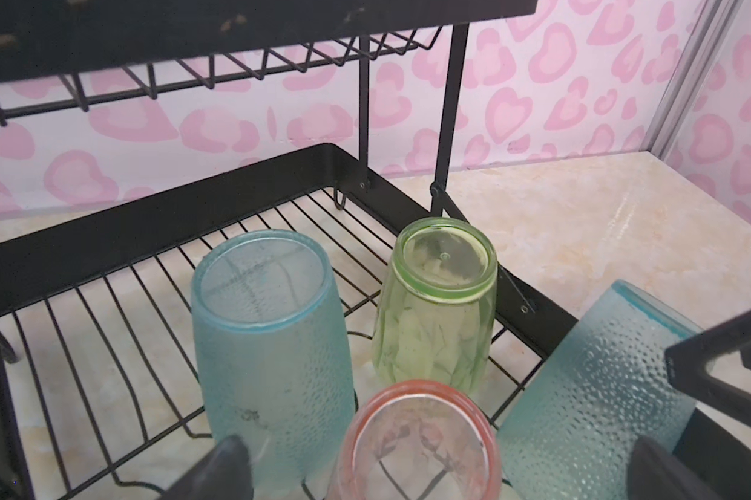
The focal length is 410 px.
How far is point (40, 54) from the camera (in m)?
0.08
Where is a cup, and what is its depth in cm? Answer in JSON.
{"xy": [273, 358], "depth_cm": 16.7}
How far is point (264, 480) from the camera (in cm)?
21.2
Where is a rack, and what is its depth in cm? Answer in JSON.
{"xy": [71, 297], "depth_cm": 30.3}
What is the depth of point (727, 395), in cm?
14.6
